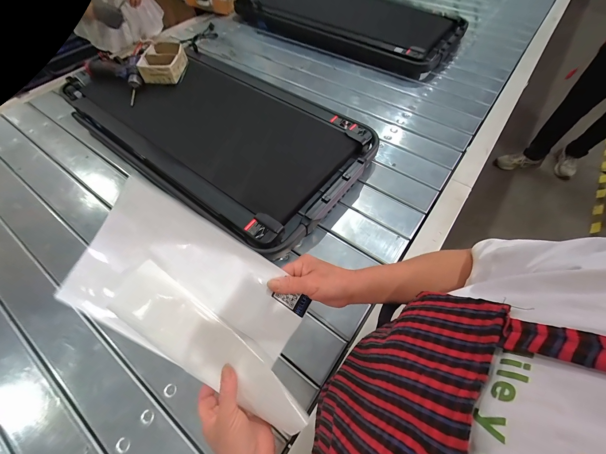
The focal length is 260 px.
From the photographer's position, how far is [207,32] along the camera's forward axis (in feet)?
4.49

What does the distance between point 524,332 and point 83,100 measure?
1.32m

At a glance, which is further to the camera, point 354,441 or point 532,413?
point 354,441

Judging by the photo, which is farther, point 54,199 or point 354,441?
point 54,199

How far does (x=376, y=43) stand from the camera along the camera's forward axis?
110.4 centimetres

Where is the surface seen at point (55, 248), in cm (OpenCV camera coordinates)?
(-73.0, 6.2, 75.7)

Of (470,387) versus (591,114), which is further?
(591,114)

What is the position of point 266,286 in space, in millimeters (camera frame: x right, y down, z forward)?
(-47, 76, 326)

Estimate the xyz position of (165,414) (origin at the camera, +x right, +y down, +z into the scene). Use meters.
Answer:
(-0.254, 0.347, 0.473)

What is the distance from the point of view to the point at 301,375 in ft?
1.65

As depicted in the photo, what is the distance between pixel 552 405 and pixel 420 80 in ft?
3.99

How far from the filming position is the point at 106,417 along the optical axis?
1.567 feet

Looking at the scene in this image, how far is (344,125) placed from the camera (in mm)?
817

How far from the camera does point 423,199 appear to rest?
2.393 ft

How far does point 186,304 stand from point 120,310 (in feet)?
0.26

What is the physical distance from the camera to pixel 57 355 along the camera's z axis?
0.54 m

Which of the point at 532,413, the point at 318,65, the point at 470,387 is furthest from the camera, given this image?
the point at 318,65

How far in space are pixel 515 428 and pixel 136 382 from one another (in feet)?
1.97

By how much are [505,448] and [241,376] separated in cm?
25.8

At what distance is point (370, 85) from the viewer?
3.422ft

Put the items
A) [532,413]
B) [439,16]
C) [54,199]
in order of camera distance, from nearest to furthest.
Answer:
[532,413]
[54,199]
[439,16]

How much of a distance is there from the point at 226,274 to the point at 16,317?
63.6 cm

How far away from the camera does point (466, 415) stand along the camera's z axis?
155mm
